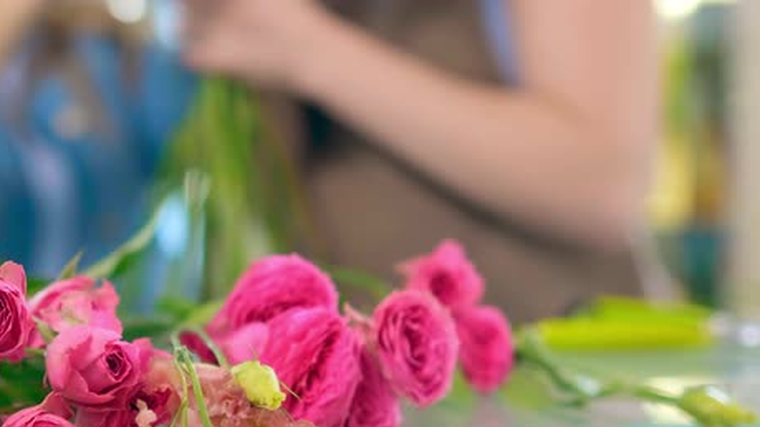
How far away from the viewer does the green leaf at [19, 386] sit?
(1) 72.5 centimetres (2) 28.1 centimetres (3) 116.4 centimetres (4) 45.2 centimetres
(1) 72.5 centimetres

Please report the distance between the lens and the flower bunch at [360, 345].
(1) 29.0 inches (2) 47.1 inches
(1) 29.0 inches

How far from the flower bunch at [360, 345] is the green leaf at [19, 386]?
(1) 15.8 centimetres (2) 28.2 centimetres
(1) 15.8 centimetres

